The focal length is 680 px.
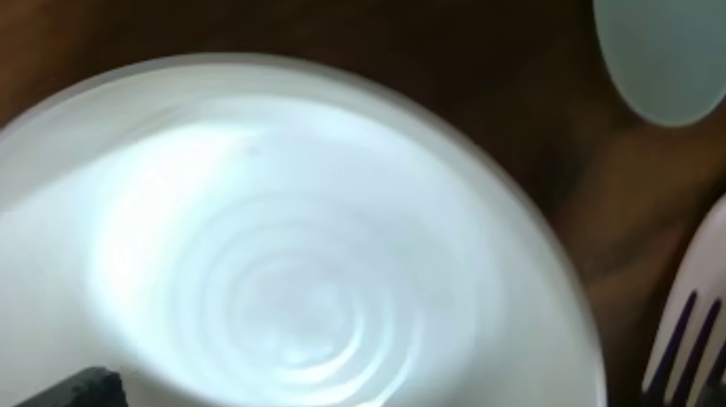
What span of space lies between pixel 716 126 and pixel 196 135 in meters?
0.111

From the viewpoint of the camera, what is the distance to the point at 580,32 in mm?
139

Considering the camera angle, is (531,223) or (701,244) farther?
(701,244)

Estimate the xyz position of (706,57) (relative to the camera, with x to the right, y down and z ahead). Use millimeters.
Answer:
(67, -29, 129)

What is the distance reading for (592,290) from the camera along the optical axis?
15.2cm

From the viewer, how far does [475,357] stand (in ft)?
0.513

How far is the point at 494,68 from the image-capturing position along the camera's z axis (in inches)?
5.62

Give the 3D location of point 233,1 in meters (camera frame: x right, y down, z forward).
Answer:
(-0.027, -0.043, 0.145)

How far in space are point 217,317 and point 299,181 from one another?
0.040 meters

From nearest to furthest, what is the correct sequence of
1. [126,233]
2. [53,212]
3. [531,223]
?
[531,223] < [53,212] < [126,233]

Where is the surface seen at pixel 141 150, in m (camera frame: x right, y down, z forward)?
(-0.045, -0.011, 0.143)

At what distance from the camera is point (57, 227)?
137 millimetres

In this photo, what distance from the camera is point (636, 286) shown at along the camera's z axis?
5.93 inches

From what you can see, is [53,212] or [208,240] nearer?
[53,212]

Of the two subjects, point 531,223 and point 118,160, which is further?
point 118,160

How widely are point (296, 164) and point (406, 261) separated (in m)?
0.033

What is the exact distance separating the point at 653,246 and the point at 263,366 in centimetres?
9.5

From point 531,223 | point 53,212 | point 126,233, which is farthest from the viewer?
point 126,233

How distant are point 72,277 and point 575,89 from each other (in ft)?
0.377

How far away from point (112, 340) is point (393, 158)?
0.264 ft

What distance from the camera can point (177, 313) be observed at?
16.5 cm

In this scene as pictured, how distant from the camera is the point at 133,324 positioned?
16.5 centimetres

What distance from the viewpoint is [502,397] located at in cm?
14.8
